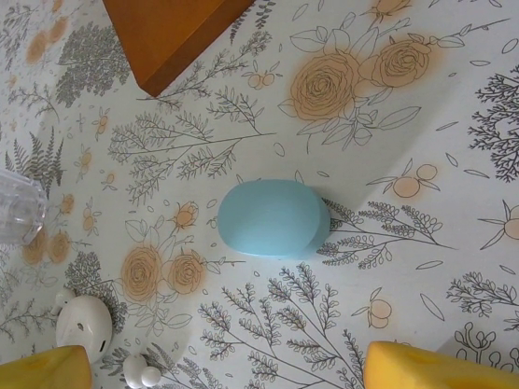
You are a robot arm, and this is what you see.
Prompt: Sorting detections by x ascending, would the smaller white earbud at column 143, row 373 come before or after an object sitting exactly at the image centre?
Options: after | before
Response: before

Prompt: Moving the smaller white earbud at column 143, row 373 away from the photo's centre by pushing: which side is the pusher on, right or left?
Options: left | right
Response: right

